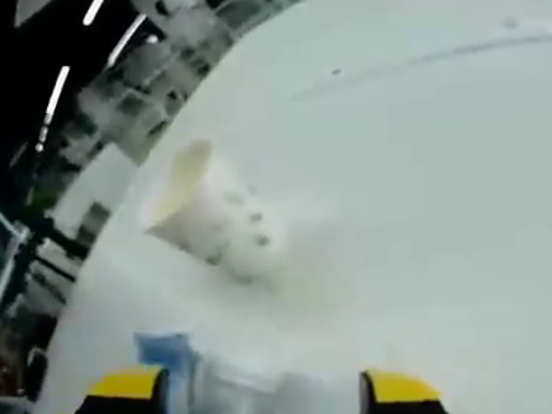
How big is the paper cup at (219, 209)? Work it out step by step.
True size ≈ 9.2 cm
Endpoints: (165, 181), (282, 242)
Size in the image = √((282 - 165)² + (242 - 181)²) = 132 px
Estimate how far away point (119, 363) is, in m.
0.275
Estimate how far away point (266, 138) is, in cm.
32.1
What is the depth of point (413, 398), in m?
0.079
